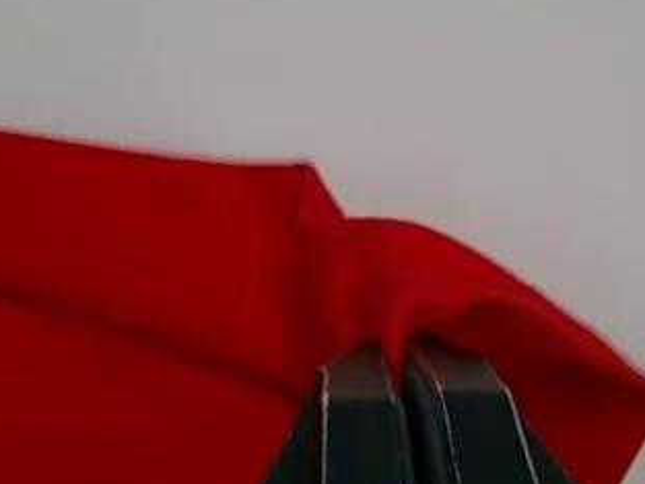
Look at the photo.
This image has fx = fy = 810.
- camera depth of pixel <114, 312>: 0.172 m
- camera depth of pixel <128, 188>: 0.193 m
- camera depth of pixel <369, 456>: 0.066 m
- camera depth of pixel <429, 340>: 0.088 m
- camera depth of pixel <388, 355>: 0.087 m
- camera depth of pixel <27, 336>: 0.175 m
